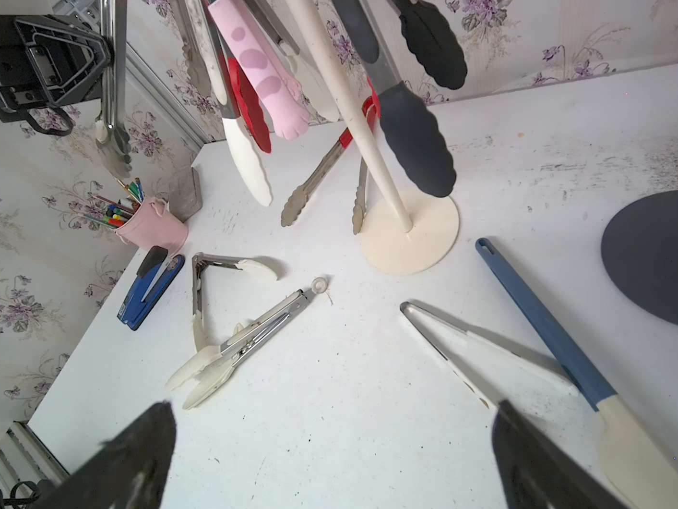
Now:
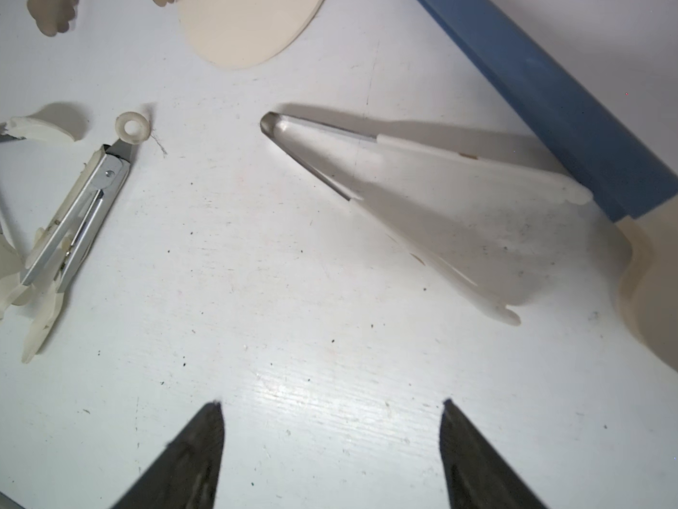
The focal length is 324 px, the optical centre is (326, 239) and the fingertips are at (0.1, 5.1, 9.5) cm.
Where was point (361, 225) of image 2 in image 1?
[450, 377]
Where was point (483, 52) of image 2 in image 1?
[525, 308]
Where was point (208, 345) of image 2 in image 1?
[330, 430]
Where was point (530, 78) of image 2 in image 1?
[547, 327]
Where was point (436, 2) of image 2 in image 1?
[503, 280]
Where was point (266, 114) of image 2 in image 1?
[403, 302]
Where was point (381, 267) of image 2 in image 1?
[460, 406]
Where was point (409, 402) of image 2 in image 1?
[469, 503]
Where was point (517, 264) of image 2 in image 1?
[543, 425]
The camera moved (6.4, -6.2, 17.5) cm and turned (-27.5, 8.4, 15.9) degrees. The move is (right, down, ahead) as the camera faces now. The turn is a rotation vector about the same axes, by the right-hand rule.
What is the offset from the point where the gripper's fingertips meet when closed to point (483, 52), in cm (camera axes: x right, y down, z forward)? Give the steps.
In image 1: (525, 308)
Lens distortion: small, but non-square pixels can throw off triangulation
Depth by eye ≈ 14.9 cm
Right of the camera ≈ 7.2 cm
Down from the camera ≈ -8.0 cm
From the fingertips = (right, down, depth) − fingertips = (7.2, -8.0, 14.9) − (0.1, 5.1, 9.5) = (7.1, -13.1, 5.4) cm
Between the fingers? no
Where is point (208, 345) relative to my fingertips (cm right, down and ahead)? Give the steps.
In image 1: (330, 430)
Lens distortion: small
Corrected for the turn = (330, 430) rotated by (27.5, -8.4, -15.9) degrees = (310, 257)
Shift in x = 310 − 208 = 102 px
Pixels from centre = 310 − 326 = -16 px
Depth = (focal length × move right − pixels from centre × move ahead) ÷ shift = (324 × 6.4 − (-16) × 17.5) ÷ 102 = (2073.6 − (-280)) ÷ 102 = 2353.6 ÷ 102 = 23.1 cm
Right of the camera ≈ -8.5 cm
Down from the camera ≈ 7.0 cm
From the fingertips = (right, down, depth) − fingertips = (-8.5, 7.0, 23.1) − (0.1, 5.1, 9.5) = (-8.6, 1.9, 13.6) cm
Between the fingers? no
